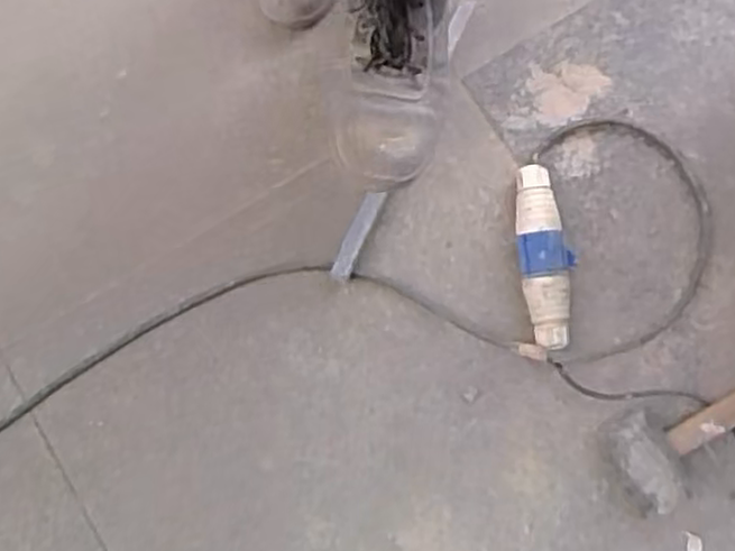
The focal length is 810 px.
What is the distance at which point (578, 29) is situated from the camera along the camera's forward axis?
951 millimetres

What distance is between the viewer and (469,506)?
88.8cm

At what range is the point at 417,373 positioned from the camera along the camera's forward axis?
910mm

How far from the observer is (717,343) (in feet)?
3.028

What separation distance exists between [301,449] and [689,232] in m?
0.499

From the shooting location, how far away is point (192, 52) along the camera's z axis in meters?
0.957

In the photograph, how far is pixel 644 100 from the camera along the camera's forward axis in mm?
945

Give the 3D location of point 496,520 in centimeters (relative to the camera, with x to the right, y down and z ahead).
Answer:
(13.7, 26.0, 88.4)

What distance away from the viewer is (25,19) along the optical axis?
37.16 inches

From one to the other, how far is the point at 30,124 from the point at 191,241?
0.237m

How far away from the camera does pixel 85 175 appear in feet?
3.046

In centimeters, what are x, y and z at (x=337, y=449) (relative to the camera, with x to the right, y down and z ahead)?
(-3.3, 18.8, 89.5)

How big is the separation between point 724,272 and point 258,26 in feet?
2.006

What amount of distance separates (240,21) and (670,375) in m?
0.641

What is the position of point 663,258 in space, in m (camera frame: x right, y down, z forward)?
(0.334, -0.020, 0.923)

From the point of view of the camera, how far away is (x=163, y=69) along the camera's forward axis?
950 mm

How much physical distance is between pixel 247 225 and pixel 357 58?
0.854ft

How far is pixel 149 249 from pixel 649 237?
566 mm
